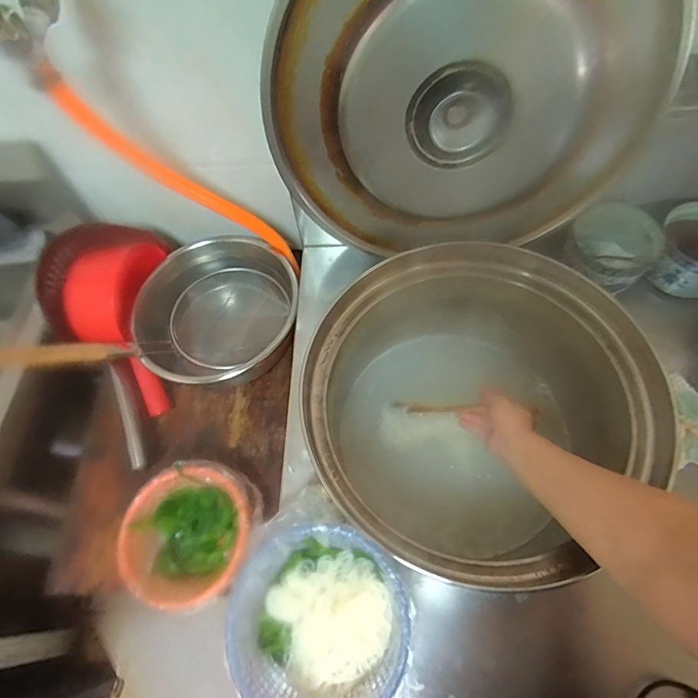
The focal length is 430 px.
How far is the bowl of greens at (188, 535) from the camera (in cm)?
64.1
